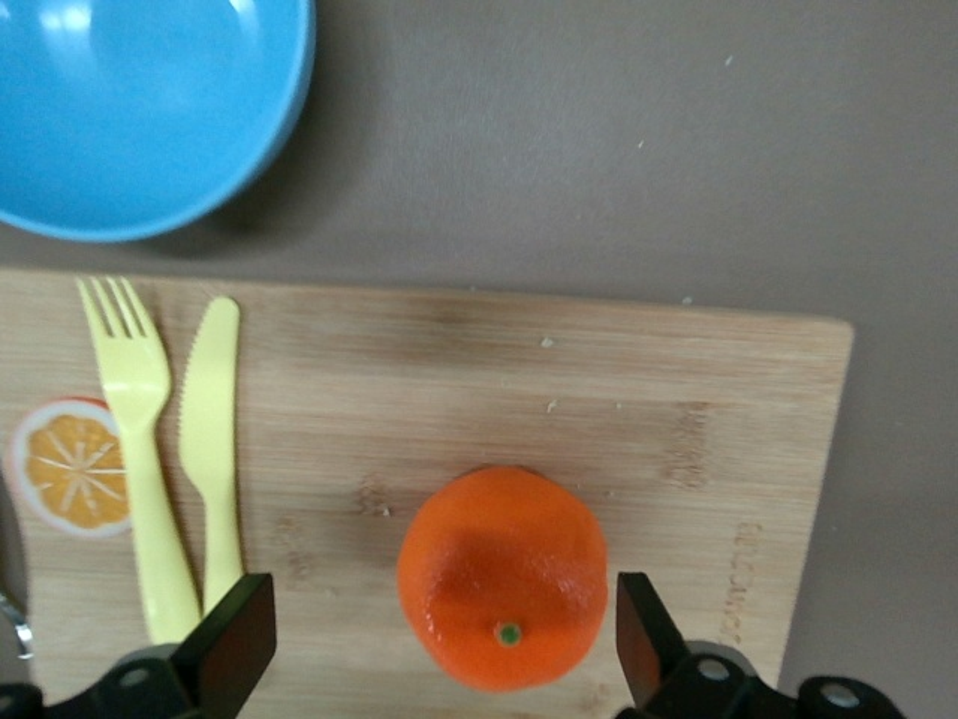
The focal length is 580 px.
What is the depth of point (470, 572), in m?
0.181
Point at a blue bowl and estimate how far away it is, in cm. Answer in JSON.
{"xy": [133, 105], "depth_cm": 19.6}
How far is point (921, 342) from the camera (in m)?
0.229
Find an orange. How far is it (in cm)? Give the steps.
Pixel: (502, 578)
Edges: (502, 466), (502, 691)
Apparent size = 691 - 466 = 225 px
Physical size ≈ 7.4 cm
Distance from the camera = focal length × physical size / apparent size = 580 × 7.4 / 225 = 19.1 cm
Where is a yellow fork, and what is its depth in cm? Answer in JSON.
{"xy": [133, 433], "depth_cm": 21.9}
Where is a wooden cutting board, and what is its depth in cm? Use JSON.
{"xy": [704, 421], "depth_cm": 22.4}
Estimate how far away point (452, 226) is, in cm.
21.9
